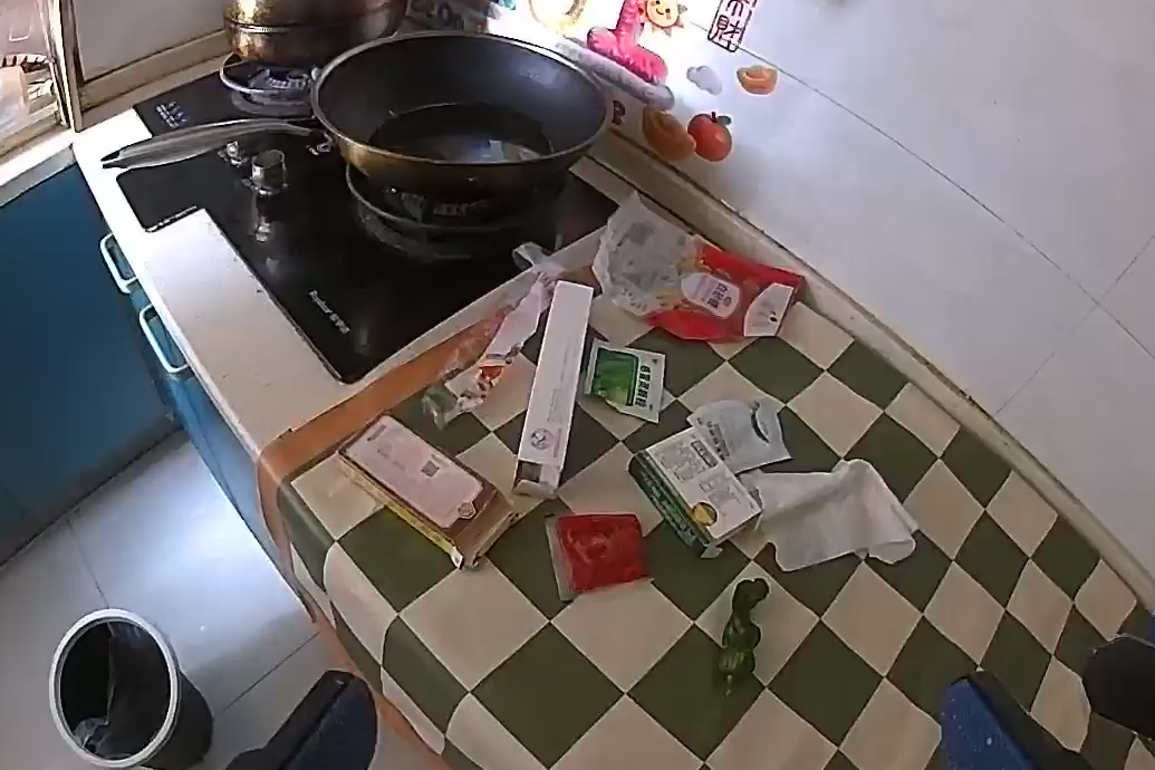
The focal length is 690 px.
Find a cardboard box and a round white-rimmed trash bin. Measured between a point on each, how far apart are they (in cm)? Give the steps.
Cardboard box: pixel (685, 479), depth ≈ 57.6 cm
Round white-rimmed trash bin: pixel (127, 705), depth ≈ 85.5 cm
Difference across the image ≈ 99.4 cm
Depth difference = 85.5 - 57.6 = 27.9 cm
Total distance = √(difference across the image² + depth difference²) = √(99.4² + 27.9²) = 103.2 cm
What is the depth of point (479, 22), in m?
0.830
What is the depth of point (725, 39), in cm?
63.9
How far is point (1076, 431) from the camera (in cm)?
63.6
